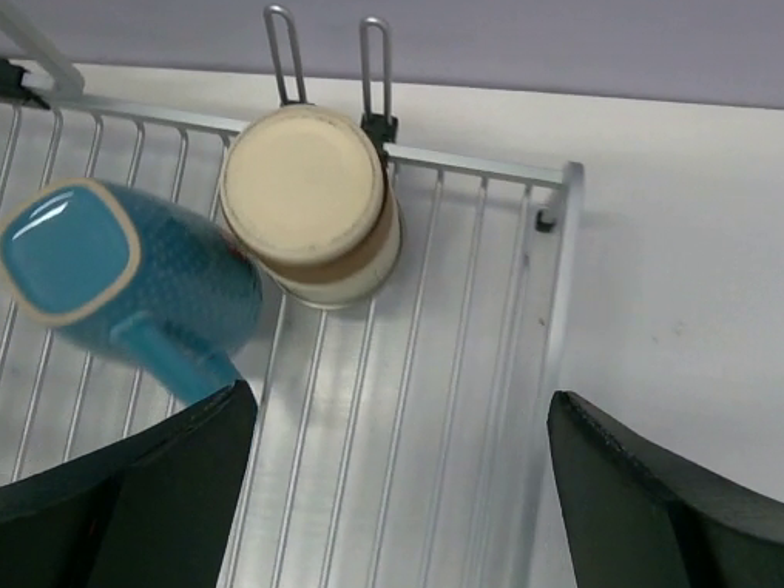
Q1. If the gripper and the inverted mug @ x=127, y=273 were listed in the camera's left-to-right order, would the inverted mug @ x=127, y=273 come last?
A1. no

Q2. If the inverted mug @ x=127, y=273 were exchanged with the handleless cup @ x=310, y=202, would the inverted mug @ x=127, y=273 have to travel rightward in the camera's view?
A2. yes

